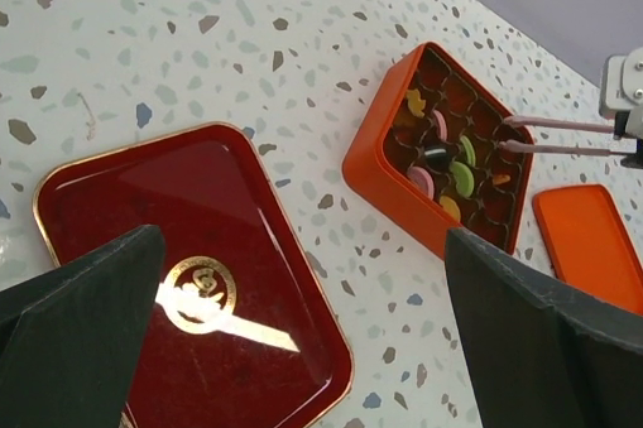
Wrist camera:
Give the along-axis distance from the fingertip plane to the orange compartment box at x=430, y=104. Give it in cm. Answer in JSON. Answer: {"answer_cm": 31.4}
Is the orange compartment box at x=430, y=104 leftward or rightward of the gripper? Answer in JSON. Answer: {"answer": "right"}
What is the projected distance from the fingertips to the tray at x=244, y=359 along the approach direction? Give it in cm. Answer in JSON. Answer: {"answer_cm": 5.1}
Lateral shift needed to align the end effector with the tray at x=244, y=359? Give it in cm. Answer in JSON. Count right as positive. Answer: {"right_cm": -5.5}
